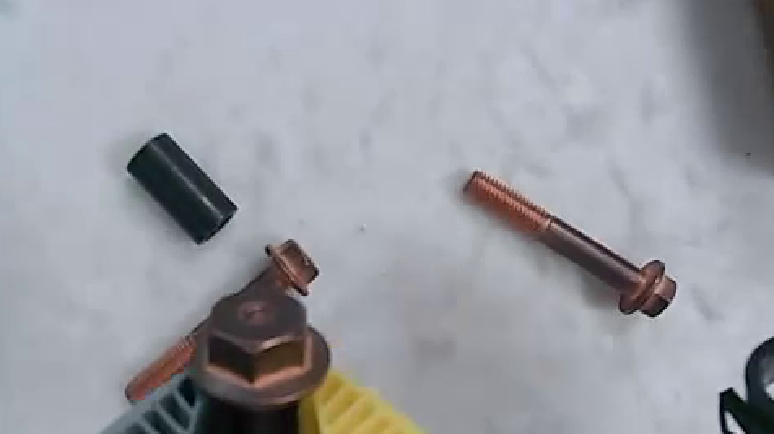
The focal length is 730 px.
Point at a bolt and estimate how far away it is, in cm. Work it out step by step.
Location: (646, 288)
Endpoints: (498, 215), (671, 301)
Size in pixels = √((671 - 498)² + (301 - 215)²) = 193 px
Actual size ≈ 6.0 cm
Depth = focal length × actual size / size in pixels = 730 × 6.0 / 193 = 22.7 cm
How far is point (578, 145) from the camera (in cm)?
25.3
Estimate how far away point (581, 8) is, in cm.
25.6
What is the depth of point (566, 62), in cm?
25.5
